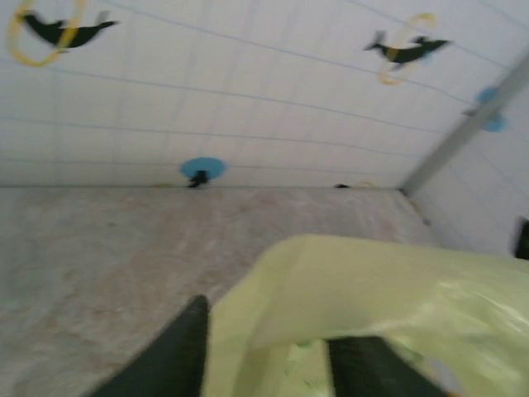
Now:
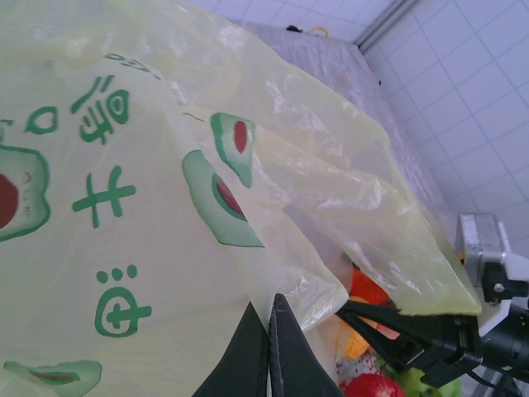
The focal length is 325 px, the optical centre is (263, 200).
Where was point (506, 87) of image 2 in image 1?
out of view
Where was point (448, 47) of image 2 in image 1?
[485, 191]
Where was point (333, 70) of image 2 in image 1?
[379, 218]
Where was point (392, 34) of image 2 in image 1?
[431, 180]
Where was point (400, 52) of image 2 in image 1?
[441, 195]
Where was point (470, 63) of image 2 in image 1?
[509, 205]
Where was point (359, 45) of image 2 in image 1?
[402, 189]
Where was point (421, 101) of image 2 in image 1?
[469, 237]
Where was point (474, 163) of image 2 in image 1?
out of view
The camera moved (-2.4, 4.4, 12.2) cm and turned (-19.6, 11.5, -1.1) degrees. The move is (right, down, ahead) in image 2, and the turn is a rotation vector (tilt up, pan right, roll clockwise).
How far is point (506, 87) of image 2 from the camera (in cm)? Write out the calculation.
In image 1: out of view, so can't triangulate
Estimated depth ≈ 64.0 cm
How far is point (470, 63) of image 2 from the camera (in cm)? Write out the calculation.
In image 1: (509, 205)
Lens distortion: small
Without the rotation = (509, 205) rotated by (19.6, -11.5, 1.1) degrees = (428, 100)
Shift in x = 428 − 470 = -42 px
Pixels from centre = 428 − 263 = 165 px
Depth = (focal length × move right − pixels from centre × move ahead) / shift = (325 × (-2.4) − 165 × 12.2) / (-42) = (-780 − 2013) / (-42) = -2793 / (-42) = 66.5 cm
